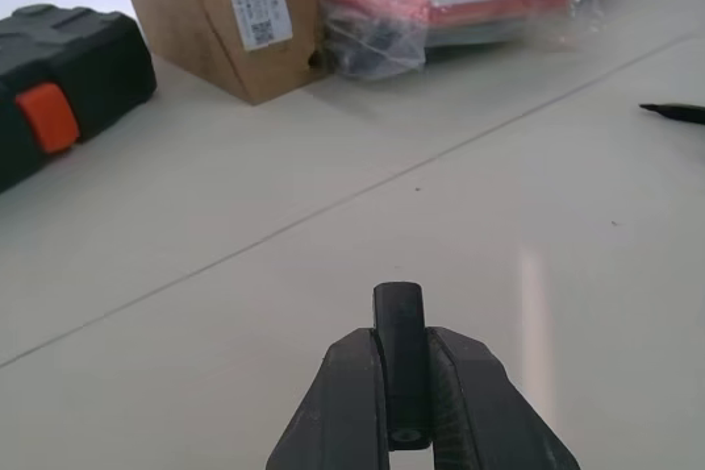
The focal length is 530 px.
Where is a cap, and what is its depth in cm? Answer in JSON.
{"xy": [403, 349], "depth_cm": 9.2}
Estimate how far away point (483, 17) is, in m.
0.39
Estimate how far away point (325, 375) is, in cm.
7.8
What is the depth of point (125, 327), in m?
0.25
